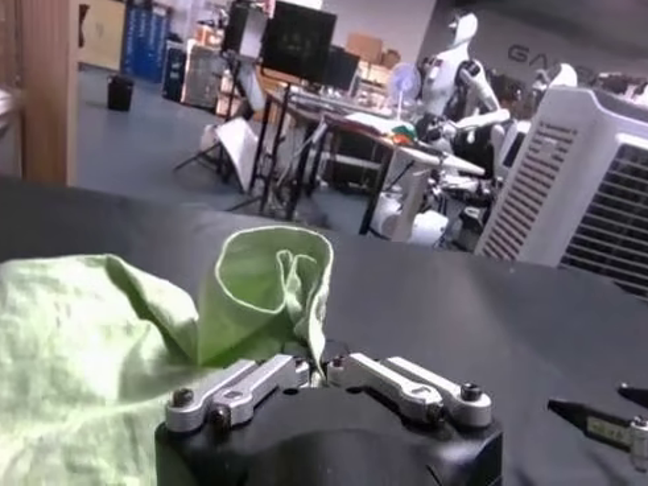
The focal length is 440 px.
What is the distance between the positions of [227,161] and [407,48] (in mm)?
4870

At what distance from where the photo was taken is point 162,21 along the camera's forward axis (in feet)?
21.032

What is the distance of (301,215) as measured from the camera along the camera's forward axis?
3101mm

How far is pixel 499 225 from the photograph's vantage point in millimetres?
1592

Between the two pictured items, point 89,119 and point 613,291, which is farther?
point 89,119

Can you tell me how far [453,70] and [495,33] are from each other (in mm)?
5189

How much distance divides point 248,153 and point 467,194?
6.876 ft

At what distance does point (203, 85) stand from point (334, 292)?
600.8 cm

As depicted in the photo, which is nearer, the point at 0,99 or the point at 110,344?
the point at 110,344

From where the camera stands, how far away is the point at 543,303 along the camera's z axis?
64.9 cm

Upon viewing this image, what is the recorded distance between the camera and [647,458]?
26.2cm

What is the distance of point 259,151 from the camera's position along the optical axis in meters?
3.329

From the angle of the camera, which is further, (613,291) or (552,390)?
(613,291)

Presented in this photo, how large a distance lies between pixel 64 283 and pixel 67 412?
117mm

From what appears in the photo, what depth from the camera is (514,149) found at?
2.021 m

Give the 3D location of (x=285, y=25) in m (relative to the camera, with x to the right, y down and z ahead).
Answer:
(-0.189, -1.059, 2.106)

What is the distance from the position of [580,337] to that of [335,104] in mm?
2678

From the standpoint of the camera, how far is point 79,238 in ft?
1.462

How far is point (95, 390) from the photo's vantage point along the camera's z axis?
0.251 m

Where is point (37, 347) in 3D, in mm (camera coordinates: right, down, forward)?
(-182, 66, 262)

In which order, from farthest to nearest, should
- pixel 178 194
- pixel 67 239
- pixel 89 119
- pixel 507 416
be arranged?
pixel 89 119
pixel 178 194
pixel 67 239
pixel 507 416

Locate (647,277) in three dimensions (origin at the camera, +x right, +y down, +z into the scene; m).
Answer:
(0.971, 0.105, 1.360)

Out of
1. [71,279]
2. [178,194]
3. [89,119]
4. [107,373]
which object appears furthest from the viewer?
[89,119]
